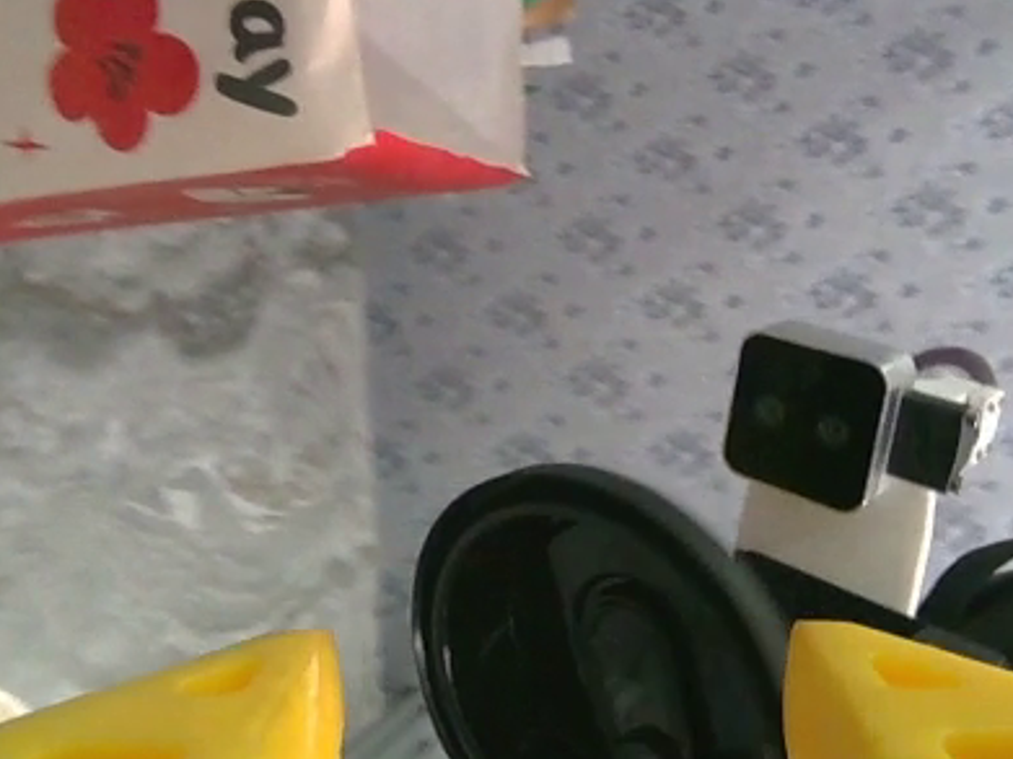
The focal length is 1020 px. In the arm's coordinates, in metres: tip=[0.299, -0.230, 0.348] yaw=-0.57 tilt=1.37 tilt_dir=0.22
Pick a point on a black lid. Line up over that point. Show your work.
Black lid: pixel (597, 648)
Spot straight below the gripper: left of the image
Error right in the image: about 0.106 m
Error up in the image: about 0.003 m
Image right, in the arm's axes = (cos(yaw), sin(yaw)) = (cos(-0.57), sin(-0.57)) = (0.842, -0.540)
Image up, in the arm's axes = (-sin(yaw), cos(yaw)) = (0.540, 0.842)
Move = error right * image right + error up * image up = 0.106 * (0.842, -0.540) + 0.003 * (0.540, 0.842) = (0.091, -0.055) m
Target = tip + move = (0.299, -0.230) + (0.091, -0.055) = (0.390, -0.285) m
Distance to move = sqrt(0.091^2 + (-0.055)^2) = 0.106 m
Lined up before moving (within 0.02 m)? 0.106 >= 0.02, so no
